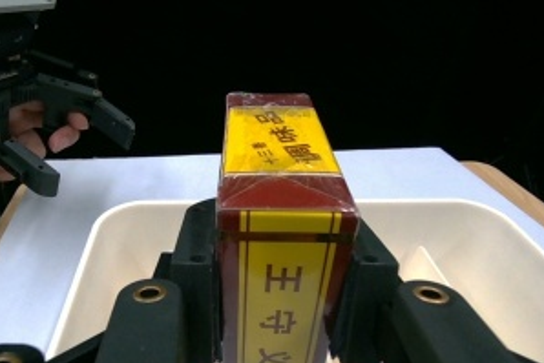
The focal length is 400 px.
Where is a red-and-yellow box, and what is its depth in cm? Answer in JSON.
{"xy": [289, 216], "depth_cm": 6.7}
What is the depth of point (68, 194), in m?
0.405
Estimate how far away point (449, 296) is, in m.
0.069
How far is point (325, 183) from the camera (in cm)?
7.3
